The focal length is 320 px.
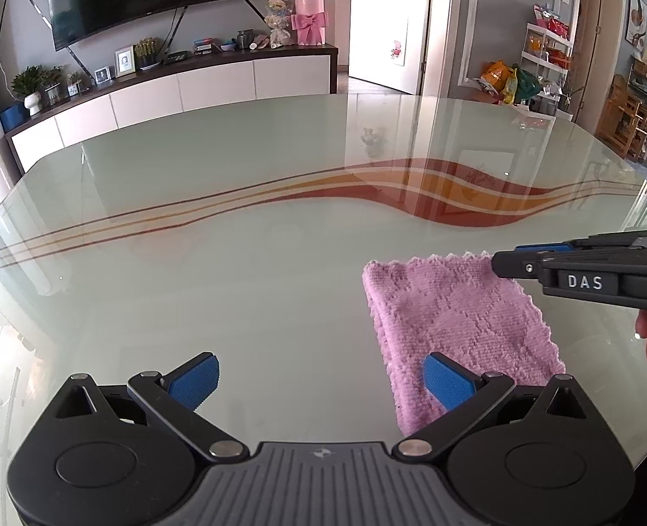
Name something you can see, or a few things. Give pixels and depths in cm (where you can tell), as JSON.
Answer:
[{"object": "pink folded towel", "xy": [456, 321], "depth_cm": 17.2}, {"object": "white sideboard", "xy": [189, 94], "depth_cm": 134.4}, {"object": "glass table", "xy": [232, 282]}]

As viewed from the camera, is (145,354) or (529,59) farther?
(529,59)

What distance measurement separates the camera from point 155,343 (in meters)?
0.182

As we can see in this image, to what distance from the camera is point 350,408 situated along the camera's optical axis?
0.516ft

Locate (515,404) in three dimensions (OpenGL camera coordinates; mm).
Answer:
(58, -41, -77)

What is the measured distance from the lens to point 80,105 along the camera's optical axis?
116.8cm

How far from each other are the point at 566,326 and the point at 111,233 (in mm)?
404

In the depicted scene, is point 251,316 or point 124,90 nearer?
point 251,316

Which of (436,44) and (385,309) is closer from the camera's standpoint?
(385,309)

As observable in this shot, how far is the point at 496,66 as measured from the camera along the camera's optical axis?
1.704 m

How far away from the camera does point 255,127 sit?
0.428 metres

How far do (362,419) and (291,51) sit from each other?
163.3 cm

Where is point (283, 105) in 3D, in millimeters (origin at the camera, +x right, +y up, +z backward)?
(-68, 272, -505)

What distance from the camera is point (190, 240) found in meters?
0.252

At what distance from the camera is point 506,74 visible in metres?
1.680

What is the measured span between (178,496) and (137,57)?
2.029 metres

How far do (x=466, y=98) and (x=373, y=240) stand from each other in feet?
7.722

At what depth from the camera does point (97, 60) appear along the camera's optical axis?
124.8cm
